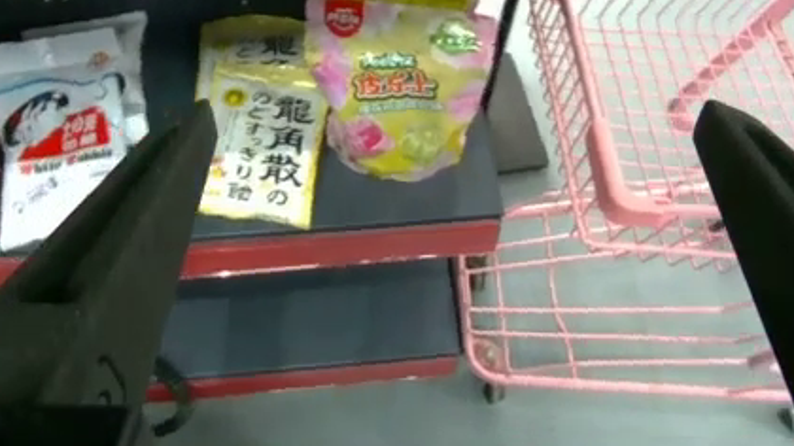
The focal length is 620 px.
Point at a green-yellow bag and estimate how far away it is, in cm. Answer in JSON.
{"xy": [407, 78], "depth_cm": 57.6}
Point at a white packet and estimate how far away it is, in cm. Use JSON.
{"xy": [57, 127], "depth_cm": 63.8}
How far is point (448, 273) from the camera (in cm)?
104.6
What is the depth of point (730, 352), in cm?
107.6
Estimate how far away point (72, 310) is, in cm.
7.9
